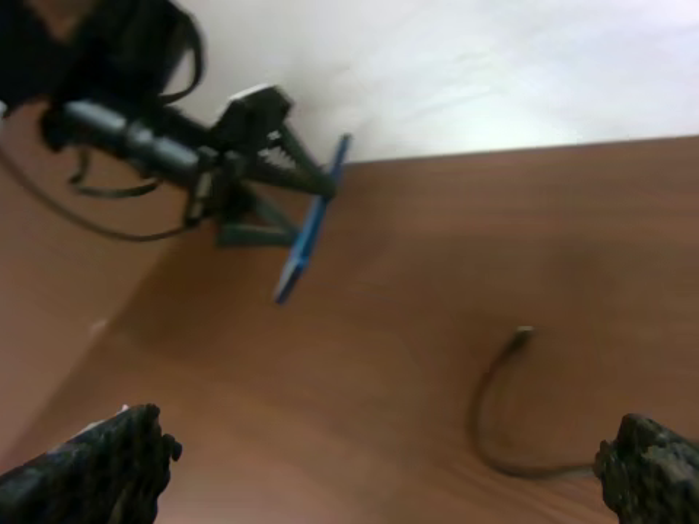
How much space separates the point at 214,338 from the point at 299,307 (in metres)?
0.159

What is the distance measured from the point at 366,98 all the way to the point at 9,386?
0.789m

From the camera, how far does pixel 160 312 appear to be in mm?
887

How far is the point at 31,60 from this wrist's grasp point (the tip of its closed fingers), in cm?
34.8

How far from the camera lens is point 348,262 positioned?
0.676 metres

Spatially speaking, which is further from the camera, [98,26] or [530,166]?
[530,166]

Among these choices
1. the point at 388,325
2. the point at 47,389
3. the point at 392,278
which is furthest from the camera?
the point at 47,389

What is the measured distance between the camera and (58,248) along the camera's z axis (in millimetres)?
922

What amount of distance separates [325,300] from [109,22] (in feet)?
1.311

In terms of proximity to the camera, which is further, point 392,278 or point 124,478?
point 392,278

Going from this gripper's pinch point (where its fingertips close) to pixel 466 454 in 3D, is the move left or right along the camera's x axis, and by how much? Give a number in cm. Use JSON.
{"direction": "right", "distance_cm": 9.6}

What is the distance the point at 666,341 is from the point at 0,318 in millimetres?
996

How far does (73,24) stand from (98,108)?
0.055 m

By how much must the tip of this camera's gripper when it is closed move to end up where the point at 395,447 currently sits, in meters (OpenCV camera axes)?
(0.037, 0.146, 0.362)

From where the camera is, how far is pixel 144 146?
0.370m

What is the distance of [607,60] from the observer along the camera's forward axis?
1.542ft

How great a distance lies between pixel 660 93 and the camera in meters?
0.469

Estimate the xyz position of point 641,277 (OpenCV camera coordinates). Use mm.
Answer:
(275, 14, 420)

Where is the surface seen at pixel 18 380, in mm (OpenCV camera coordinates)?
(-581, 209, 883)

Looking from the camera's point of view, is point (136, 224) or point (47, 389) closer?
point (47, 389)

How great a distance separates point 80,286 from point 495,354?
0.818 metres

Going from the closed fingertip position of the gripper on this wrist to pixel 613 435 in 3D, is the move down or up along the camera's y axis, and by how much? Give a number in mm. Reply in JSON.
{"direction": "down", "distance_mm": 103}

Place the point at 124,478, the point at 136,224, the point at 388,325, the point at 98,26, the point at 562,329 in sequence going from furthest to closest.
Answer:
1. the point at 136,224
2. the point at 388,325
3. the point at 562,329
4. the point at 98,26
5. the point at 124,478

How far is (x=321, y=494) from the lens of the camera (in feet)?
1.543

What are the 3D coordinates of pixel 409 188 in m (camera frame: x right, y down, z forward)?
(0.093, -0.111, 0.710)

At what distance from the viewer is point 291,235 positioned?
0.433 metres

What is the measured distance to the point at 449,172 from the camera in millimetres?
681
